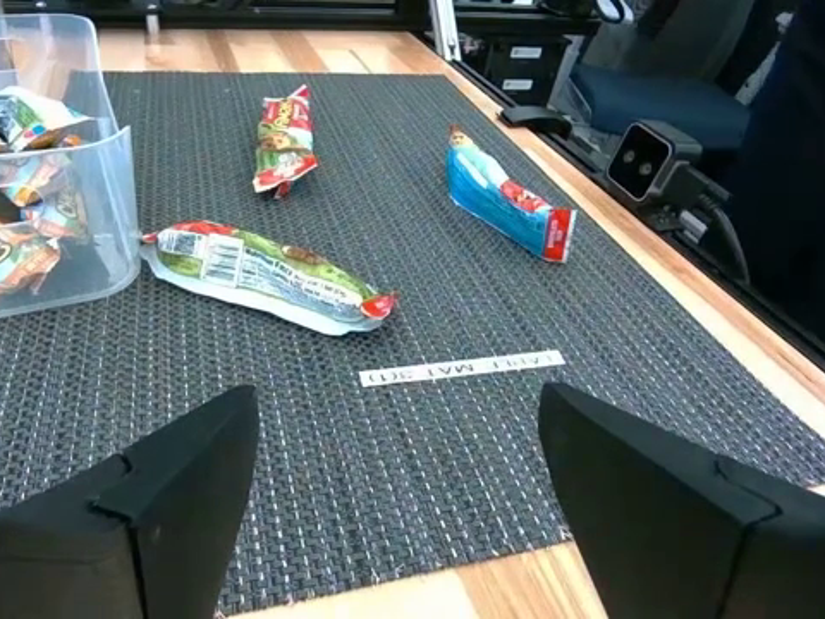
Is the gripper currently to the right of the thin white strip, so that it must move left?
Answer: nope
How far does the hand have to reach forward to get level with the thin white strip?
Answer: 15.7 cm
